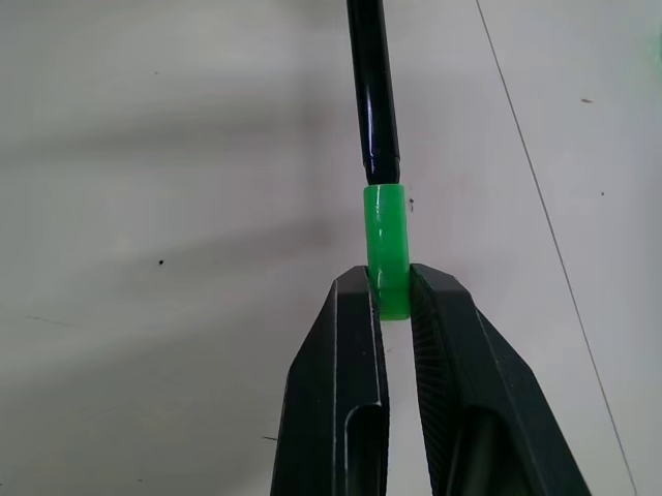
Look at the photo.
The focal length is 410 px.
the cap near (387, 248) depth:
9.7 cm.
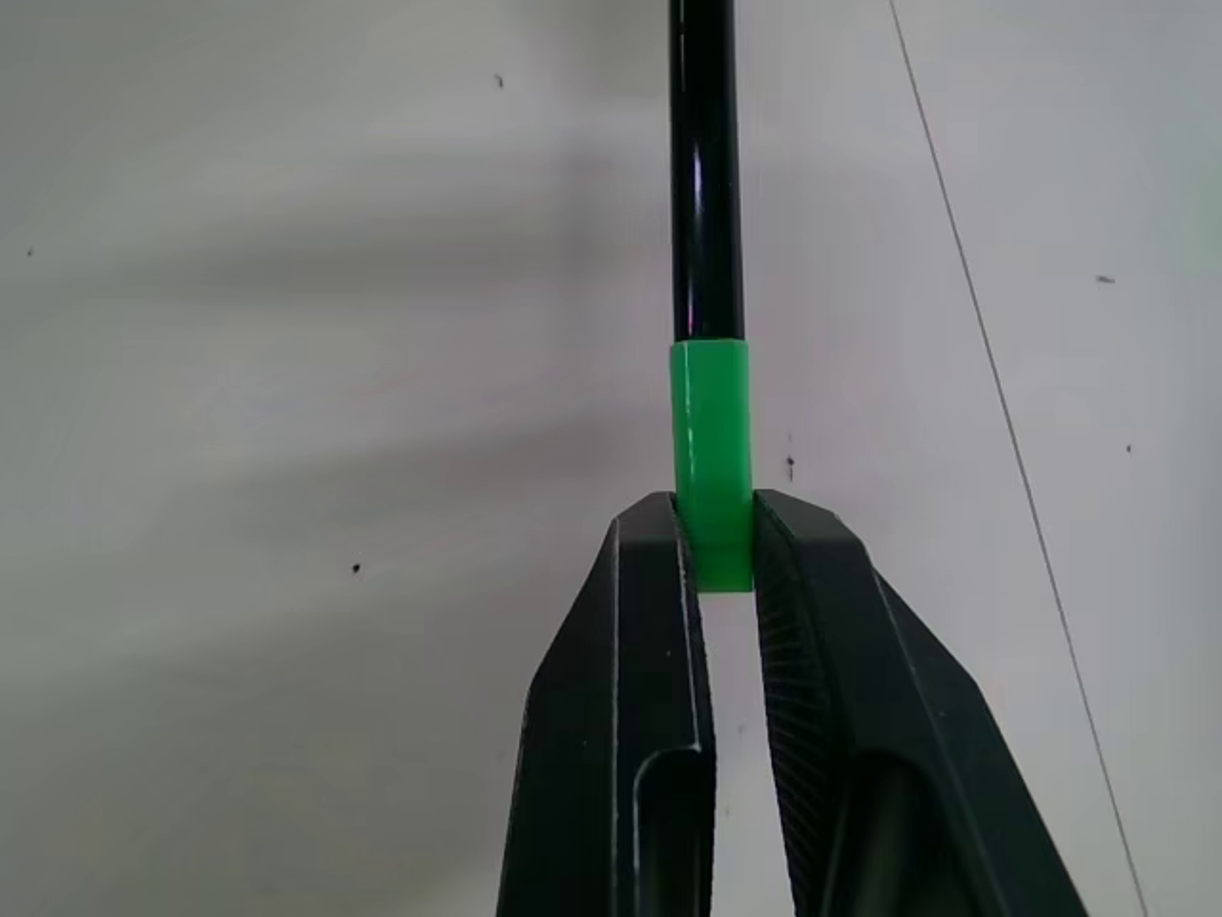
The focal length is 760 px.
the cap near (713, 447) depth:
9.7 cm.
